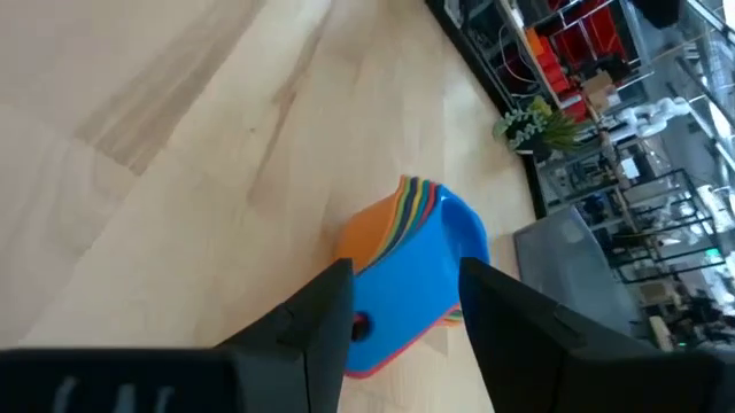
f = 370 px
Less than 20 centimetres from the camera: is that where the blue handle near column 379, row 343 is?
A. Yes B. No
A.
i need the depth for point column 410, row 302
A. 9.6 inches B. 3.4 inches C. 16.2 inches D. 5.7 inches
D.
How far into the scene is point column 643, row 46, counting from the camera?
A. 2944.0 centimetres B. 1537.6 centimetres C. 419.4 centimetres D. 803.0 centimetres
C.
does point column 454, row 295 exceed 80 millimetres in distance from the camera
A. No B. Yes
B.
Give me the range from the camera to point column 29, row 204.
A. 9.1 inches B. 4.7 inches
B.
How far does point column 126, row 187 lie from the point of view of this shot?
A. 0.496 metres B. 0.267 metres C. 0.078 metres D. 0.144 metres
D.
